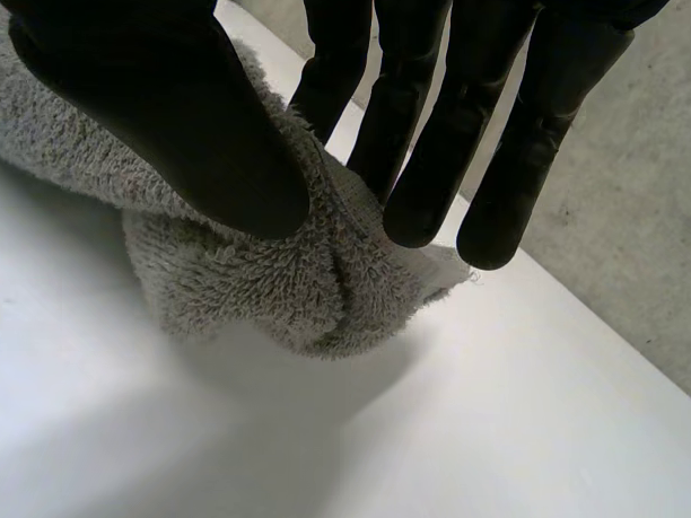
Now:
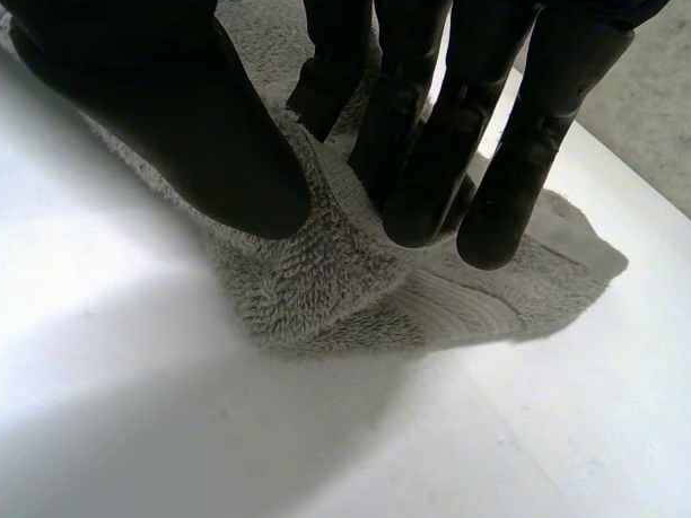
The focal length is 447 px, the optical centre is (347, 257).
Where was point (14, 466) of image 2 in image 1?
out of view
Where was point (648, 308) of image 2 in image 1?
[519, 388]
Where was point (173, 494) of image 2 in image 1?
out of view
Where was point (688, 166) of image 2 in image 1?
[559, 239]
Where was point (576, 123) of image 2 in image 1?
[464, 199]
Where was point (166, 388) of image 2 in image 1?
out of view
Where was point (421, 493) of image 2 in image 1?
out of view
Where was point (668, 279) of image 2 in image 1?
[541, 353]
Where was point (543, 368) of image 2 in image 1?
[403, 476]
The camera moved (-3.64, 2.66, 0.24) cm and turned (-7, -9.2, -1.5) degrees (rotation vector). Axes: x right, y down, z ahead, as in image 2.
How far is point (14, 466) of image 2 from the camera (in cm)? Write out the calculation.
In image 1: out of view, so can't triangulate
Depth by eye ≈ 10.5 cm
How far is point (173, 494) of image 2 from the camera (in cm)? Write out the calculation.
In image 1: out of view, so can't triangulate
Depth by eye ≈ 11.4 cm
